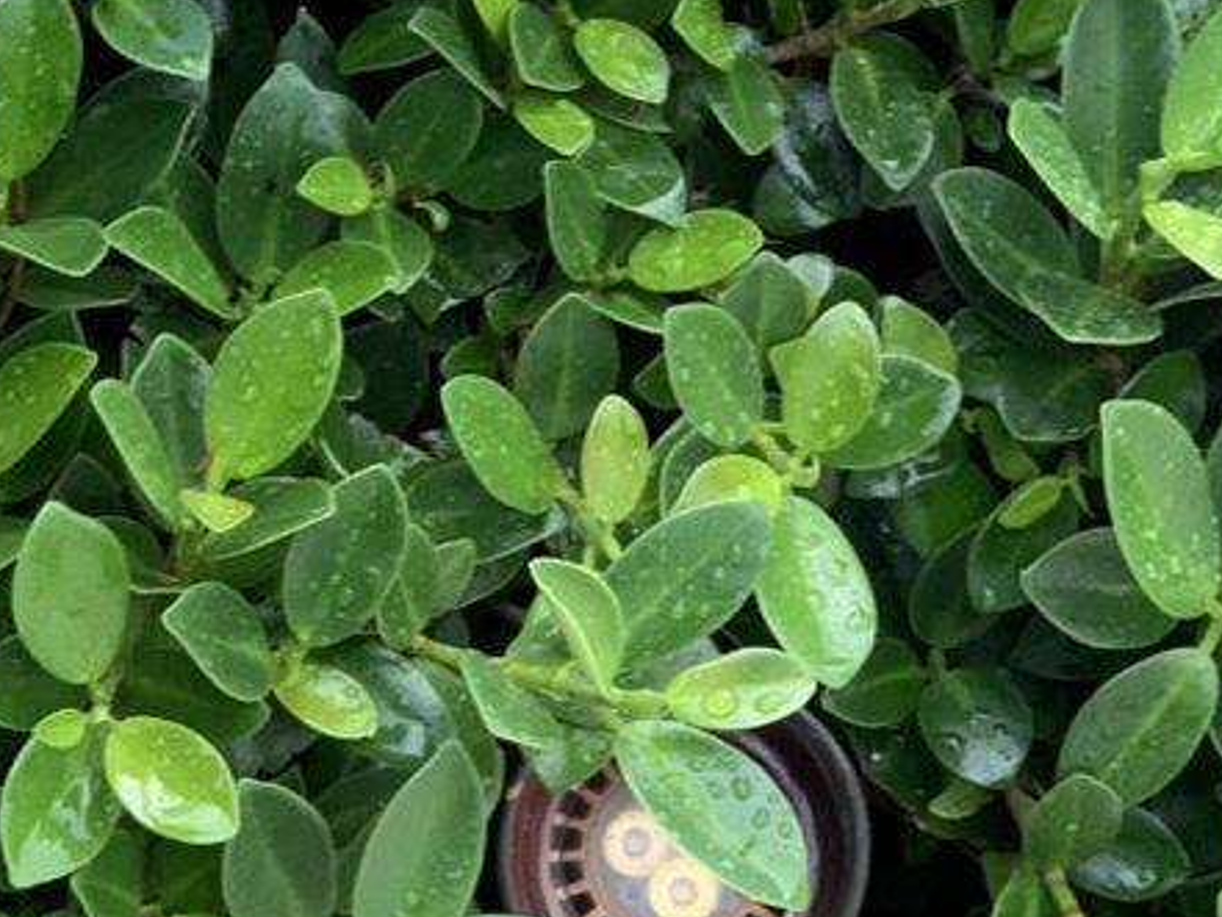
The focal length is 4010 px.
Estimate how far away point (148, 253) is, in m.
0.79
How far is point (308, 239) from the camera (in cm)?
81.9
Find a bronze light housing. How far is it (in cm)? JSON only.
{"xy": [683, 904], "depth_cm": 88.3}
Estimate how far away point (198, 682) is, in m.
0.79
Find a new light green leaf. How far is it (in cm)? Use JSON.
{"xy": [272, 383], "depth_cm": 75.7}
